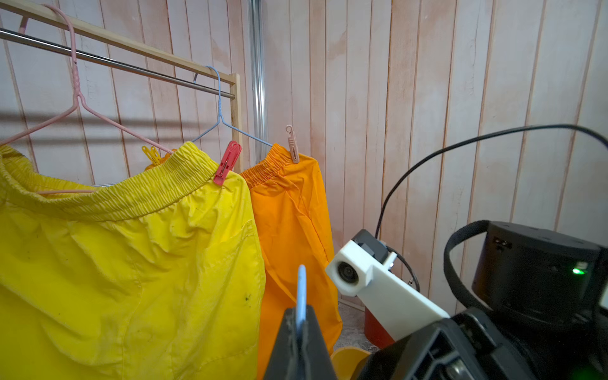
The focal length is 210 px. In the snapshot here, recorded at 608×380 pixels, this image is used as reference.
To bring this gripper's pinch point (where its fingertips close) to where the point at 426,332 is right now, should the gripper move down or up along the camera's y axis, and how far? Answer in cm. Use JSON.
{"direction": "down", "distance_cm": 2.7}

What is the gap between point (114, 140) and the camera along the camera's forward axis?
47.5 centimetres

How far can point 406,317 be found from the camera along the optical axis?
0.498ft

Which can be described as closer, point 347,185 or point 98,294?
point 98,294

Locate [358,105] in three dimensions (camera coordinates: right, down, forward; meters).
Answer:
(0.175, -0.244, 0.626)

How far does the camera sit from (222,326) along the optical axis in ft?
0.955

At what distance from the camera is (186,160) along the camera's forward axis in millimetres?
255

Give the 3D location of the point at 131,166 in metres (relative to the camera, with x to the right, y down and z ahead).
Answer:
(-0.396, -0.063, 0.503)

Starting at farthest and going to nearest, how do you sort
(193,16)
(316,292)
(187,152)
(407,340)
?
(193,16)
(316,292)
(187,152)
(407,340)

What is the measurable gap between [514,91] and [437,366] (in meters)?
0.588

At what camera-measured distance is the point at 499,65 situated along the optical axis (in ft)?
1.503

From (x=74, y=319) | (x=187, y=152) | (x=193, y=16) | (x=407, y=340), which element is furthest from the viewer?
(x=193, y=16)

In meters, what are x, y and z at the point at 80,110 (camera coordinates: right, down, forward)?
(-0.441, -0.159, 0.431)

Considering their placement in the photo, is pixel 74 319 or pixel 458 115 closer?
pixel 74 319

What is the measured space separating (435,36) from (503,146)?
28.7 centimetres

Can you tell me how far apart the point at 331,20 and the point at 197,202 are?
65.1cm

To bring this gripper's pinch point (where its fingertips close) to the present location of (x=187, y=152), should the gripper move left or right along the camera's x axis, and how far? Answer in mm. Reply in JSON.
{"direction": "left", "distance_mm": 133}

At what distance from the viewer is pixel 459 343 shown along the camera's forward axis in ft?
0.382

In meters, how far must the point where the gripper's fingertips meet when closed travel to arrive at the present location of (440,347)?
0.089

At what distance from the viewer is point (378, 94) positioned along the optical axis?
59.5 centimetres

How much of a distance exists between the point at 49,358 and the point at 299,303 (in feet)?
1.341

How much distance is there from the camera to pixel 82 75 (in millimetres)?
429

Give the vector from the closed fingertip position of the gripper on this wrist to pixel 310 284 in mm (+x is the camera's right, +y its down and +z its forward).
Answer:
(23, 122, 340)

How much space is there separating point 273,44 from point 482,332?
0.857 metres

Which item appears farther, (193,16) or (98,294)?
(193,16)

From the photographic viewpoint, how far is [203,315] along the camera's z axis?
0.824 ft

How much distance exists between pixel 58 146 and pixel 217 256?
1.391ft
